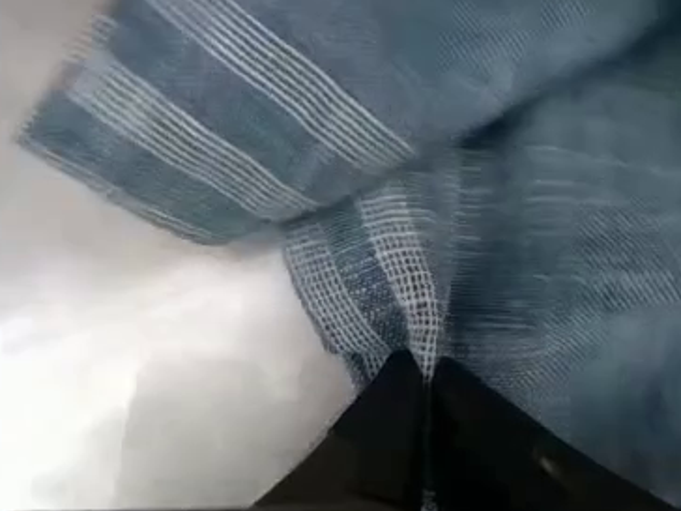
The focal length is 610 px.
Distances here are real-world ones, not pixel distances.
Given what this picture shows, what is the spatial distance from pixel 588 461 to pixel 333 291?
0.057 metres

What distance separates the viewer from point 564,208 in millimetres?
113

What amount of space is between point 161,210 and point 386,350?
0.047 m

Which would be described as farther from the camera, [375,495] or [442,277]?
[442,277]

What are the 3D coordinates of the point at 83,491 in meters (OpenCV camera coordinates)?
(-0.049, 0.045, 0.114)

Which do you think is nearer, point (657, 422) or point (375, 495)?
point (375, 495)

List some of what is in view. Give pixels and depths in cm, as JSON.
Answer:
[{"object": "striped cloth", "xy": [393, 315], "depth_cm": 10.8}]

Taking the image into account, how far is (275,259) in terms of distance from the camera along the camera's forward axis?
11.5 cm

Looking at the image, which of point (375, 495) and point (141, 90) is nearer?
point (375, 495)

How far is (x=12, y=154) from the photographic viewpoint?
119 millimetres

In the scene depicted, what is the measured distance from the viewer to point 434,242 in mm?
111

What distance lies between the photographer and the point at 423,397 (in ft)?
0.288

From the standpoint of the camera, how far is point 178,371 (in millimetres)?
114

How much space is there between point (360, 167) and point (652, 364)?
6.7 centimetres

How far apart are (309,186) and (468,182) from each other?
3.2cm

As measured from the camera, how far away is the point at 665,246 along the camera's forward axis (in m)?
0.114

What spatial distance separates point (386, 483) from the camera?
0.061 m

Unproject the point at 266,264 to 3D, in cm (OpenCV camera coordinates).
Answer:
(-1.4, 0.2, 11.5)
